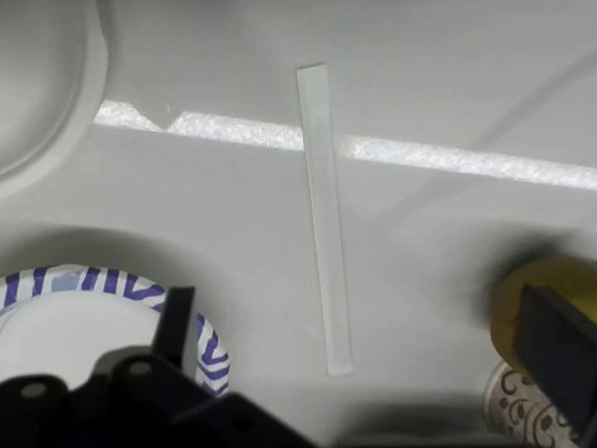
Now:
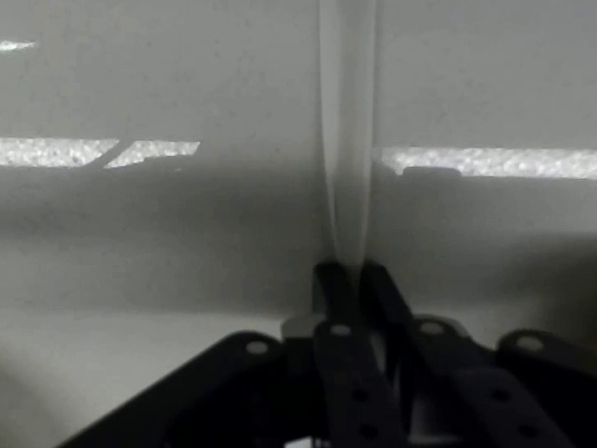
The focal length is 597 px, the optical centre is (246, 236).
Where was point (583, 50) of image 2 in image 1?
[528, 128]
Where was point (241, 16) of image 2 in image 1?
[366, 92]
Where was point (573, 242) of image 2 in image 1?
[509, 224]
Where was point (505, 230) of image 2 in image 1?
[476, 215]
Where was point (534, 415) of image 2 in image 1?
on the gripper
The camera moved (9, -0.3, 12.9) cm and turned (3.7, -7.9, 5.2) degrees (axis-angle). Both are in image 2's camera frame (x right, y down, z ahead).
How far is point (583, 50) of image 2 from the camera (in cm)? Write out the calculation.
Match in image 1: (528, 128)
Lens distortion: small
With the camera's turn undone = (528, 128) rotated by (-3.7, 7.9, -5.2) degrees = (622, 130)
Disparity in y = 130 − 50 = 80 px
Pixels from centre = 130 − 236 = -106 px
Depth = (focal length × move down − pixels from centre × move ahead) / disparity = (597 × (-0.3) − (-106) × 12.9) / 80 = (-179.1 − (-1367.4)) / 80 = 1188.3 / 80 = 14.9 cm
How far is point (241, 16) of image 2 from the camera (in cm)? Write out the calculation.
Match in image 1: (366, 92)
Lens distortion: small
With the camera's turn undone = (366, 92) rotated by (-3.7, 7.9, -5.2) degrees = (440, 114)
Disparity in x = 440 − 241 = 199 px
Pixels from centre = 440 − 246 = 194 px
Depth = (focal length × move right − pixels from centre × move ahead) / disparity = (597 × 9 − 194 × 12.9) / 199 = (5373 − 2502.6) / 199 = 2870.4 / 199 = 14.4 cm
